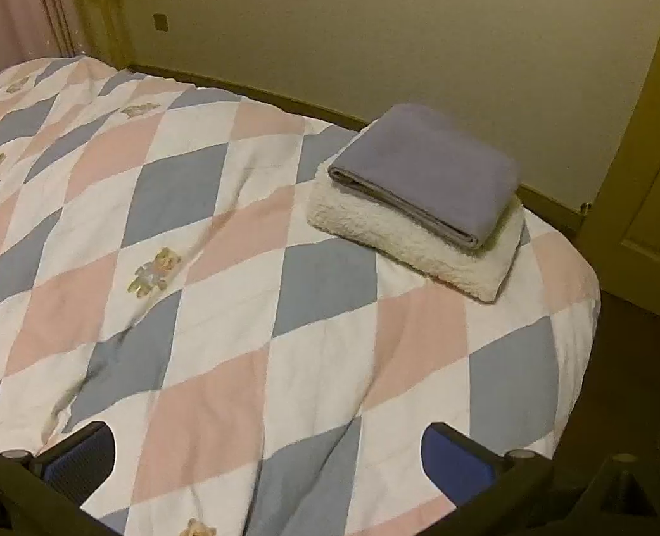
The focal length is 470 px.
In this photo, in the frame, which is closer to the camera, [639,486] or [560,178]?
[639,486]

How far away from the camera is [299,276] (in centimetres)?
60.7

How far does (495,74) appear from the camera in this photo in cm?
136.8

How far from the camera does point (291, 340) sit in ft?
1.79

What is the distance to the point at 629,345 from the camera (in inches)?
49.12

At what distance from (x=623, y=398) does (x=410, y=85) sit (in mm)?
1220

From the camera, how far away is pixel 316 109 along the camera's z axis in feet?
6.03

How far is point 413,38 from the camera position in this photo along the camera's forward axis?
1.43 meters

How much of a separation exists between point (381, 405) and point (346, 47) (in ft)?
4.70

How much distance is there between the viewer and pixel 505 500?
77 millimetres

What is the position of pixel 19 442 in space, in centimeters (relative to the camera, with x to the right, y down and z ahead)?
(-36.5, 20.3, 44.4)

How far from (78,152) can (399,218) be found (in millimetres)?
538

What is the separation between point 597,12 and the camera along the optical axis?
1.05m

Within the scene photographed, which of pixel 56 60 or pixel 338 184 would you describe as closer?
pixel 338 184

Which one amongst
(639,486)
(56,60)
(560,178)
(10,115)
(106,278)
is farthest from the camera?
(560,178)

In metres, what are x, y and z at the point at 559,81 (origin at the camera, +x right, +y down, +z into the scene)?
(0.724, -0.585, 1.264)

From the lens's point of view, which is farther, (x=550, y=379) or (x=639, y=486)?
(x=550, y=379)

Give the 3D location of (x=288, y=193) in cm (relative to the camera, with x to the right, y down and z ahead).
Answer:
(-6.2, -11.4, 71.7)

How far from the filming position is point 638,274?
1257mm

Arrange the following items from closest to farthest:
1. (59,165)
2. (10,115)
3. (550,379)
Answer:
1. (550,379)
2. (59,165)
3. (10,115)

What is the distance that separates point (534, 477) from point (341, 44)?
171.7cm

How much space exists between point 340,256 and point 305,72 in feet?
4.40

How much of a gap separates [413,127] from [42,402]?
613mm
